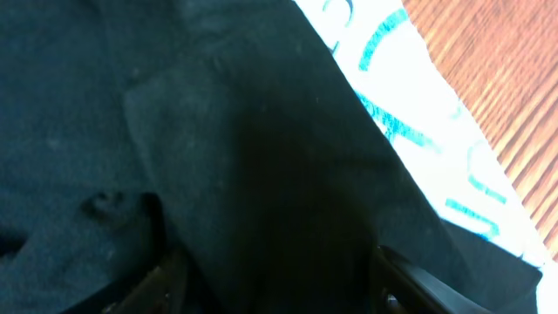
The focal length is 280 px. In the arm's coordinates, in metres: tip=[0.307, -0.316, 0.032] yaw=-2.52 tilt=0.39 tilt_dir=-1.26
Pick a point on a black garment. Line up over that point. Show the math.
Black garment: at (180, 99)
Spot straight below the gripper: (275, 259)
Offset right in the image ≈ -0.032 m
Offset up in the image ≈ 0.054 m
Image right, in the arm's axes = (cos(yaw), sin(yaw)) = (cos(-2.52), sin(-2.52)) = (-0.813, -0.582)
Image up, in the arm's axes = (-sin(yaw), cos(yaw)) = (0.582, -0.813)
Move = offset right × image right + offset up × image up = -0.032 × (-0.813, -0.582) + 0.054 × (0.582, -0.813) = (0.057, -0.025) m
New position = tip + move = (0.307, -0.316) + (0.057, -0.025) = (0.364, -0.341) m
Distance to move = √(0.057² + (-0.025)²) = 0.062 m
Lined up before the move (within 0.02 m)? 0.062 ≥ 0.02, so no
